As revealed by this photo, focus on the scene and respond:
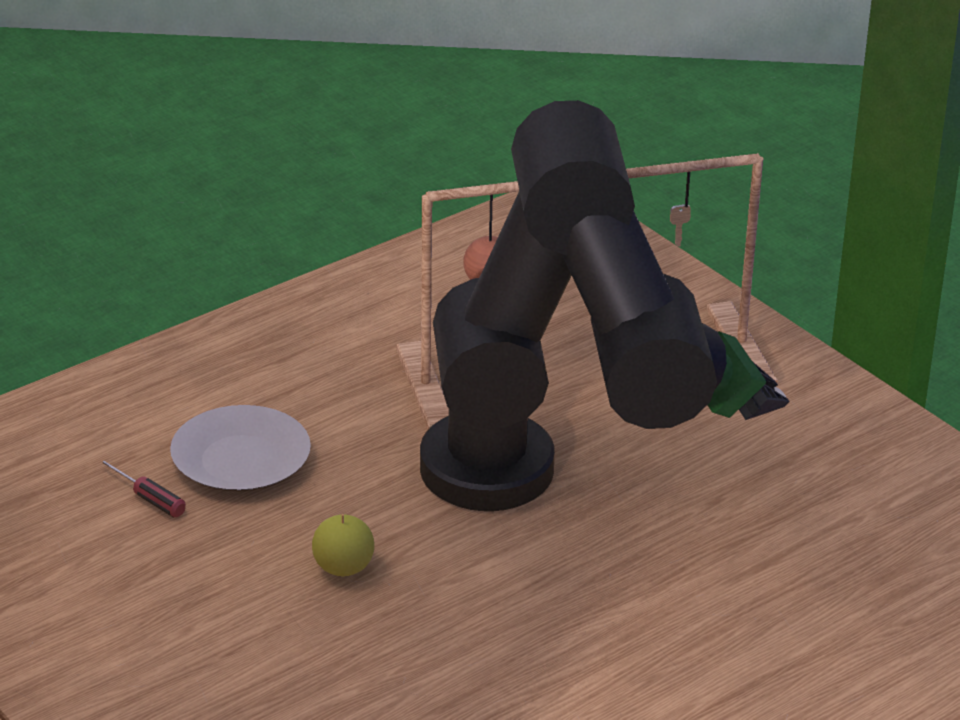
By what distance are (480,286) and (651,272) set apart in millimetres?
189

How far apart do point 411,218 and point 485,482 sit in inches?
84.89

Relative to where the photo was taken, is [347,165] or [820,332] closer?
[820,332]

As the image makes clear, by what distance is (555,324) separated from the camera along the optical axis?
3.051 metres

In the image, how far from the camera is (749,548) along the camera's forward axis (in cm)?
272.5

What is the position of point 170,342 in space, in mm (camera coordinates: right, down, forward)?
(-351, -20, 3007)

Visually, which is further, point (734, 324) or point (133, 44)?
point (133, 44)

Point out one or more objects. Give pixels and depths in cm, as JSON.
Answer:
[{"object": "plate", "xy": [240, 447], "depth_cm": 284.3}, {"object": "screwdriver", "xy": [155, 494], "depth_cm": 274.8}]

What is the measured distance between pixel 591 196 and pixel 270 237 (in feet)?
7.528

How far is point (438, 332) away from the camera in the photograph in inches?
107.75

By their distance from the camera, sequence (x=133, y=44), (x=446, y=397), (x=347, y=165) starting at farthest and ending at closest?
(x=133, y=44) → (x=347, y=165) → (x=446, y=397)

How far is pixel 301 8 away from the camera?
17.634 feet

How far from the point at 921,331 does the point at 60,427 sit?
1631 millimetres

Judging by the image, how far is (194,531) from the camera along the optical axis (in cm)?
273.1

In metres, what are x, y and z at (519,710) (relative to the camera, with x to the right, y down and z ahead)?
(0.038, 0.333, 2.520)

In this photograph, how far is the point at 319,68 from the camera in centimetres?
532.2

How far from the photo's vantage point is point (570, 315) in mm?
3067

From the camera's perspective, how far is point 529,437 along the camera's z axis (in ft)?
9.236
